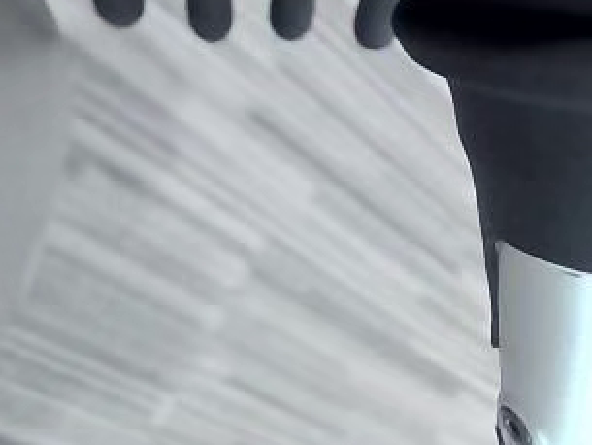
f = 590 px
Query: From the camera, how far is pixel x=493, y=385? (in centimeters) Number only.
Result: 89.5
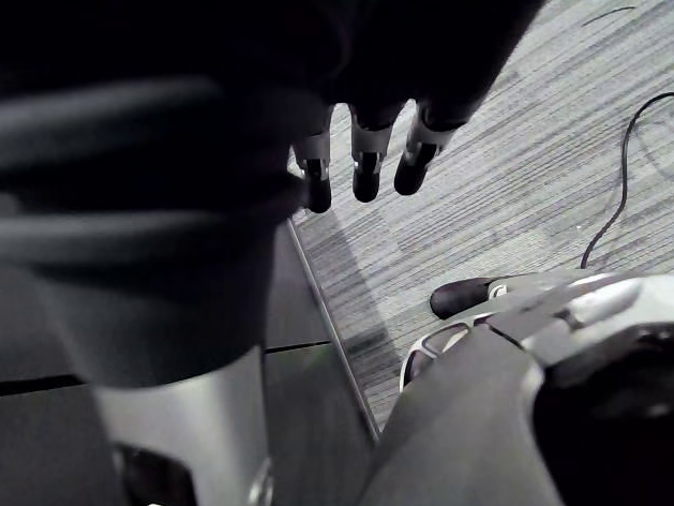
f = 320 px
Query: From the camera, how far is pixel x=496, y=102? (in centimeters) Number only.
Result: 62.2
